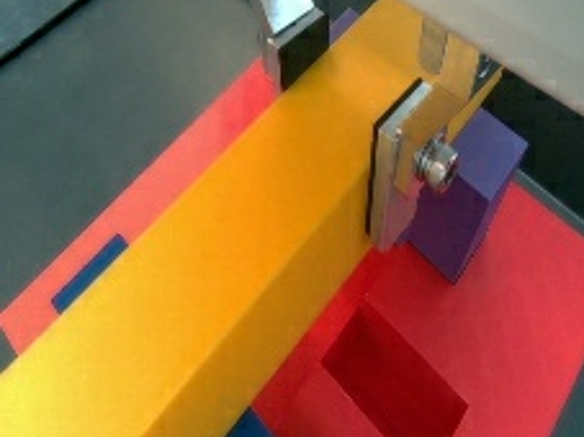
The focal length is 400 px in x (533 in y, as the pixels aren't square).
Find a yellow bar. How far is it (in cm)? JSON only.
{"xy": [109, 417], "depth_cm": 8.6}
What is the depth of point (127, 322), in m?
0.095
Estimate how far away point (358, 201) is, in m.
0.122
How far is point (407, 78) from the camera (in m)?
0.132
